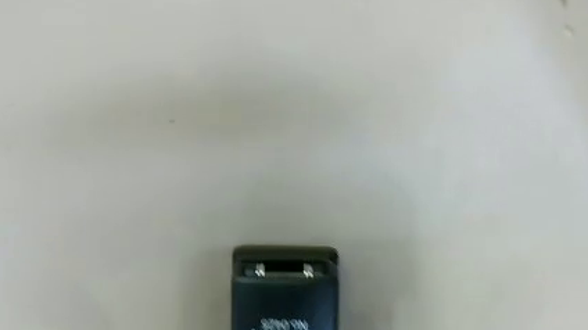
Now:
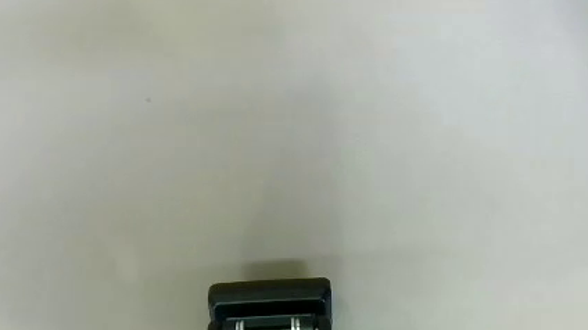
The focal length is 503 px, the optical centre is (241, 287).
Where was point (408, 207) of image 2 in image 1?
[404, 196]
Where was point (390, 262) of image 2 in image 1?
[391, 249]
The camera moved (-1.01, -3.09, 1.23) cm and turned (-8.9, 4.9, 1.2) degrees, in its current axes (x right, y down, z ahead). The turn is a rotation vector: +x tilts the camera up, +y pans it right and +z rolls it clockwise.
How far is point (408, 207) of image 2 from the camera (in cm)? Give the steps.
Same point in image 1: (404, 196)
Lens distortion: too large to triangulate
Depth by eye: about 14.0 cm
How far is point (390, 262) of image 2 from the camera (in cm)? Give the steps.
Same point in image 1: (391, 249)
Lens distortion: small
Corrected for the turn = (391, 249) rotated by (8.9, -4.9, -1.2) degrees = (347, 168)
Shift in y = 168 - 262 = -94 px
Pixels from centre = 168 - 287 = -119 px
Depth = (focal length * move down - pixels from centre * move ahead) / shift = (503 * (-3.09) - (-119) * 1.23) / (-94) = (-1554.27 - (-146.37)) / (-94) = -1407.9 / (-94) = 15.0 cm
